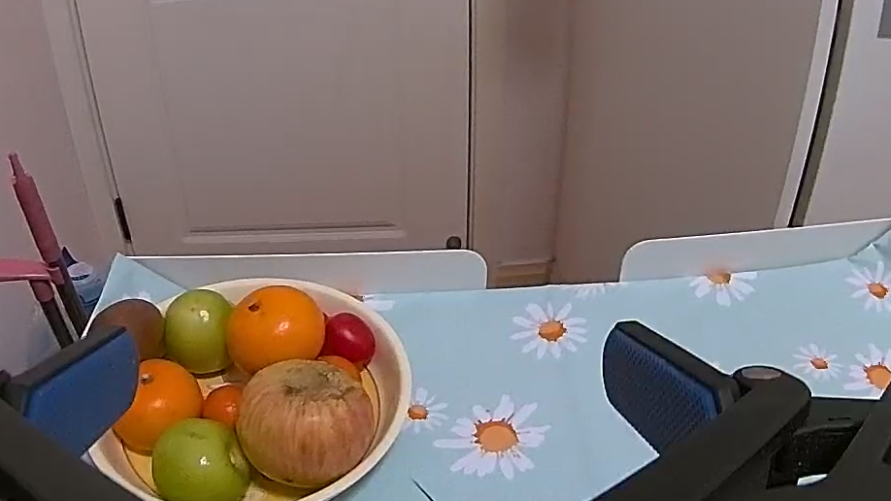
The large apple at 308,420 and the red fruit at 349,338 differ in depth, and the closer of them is the large apple.
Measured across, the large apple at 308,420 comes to 7.2 centimetres.
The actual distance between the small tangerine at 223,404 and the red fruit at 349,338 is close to 9.1 centimetres.
